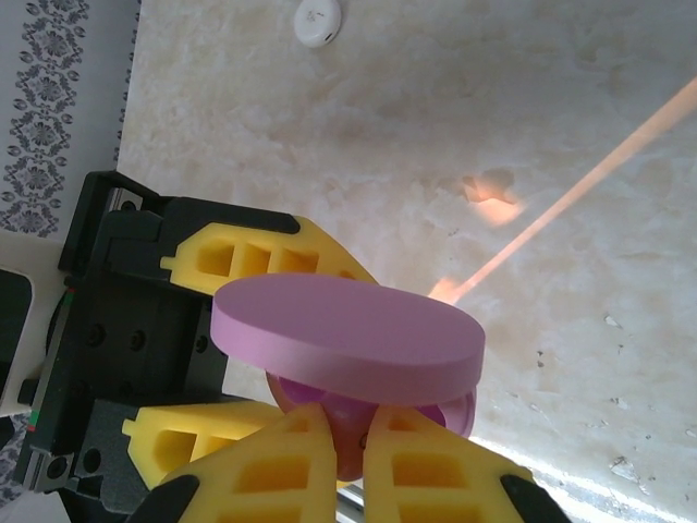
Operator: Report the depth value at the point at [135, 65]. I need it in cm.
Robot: 58.4 centimeters
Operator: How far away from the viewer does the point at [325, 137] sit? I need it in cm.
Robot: 41.3 centimeters
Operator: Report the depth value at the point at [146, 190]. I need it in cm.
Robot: 14.7 centimeters
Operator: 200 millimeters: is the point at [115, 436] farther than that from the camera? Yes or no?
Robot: No
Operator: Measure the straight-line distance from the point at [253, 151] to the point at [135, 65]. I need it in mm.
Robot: 272 millimeters
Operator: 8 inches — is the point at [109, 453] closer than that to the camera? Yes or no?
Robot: Yes
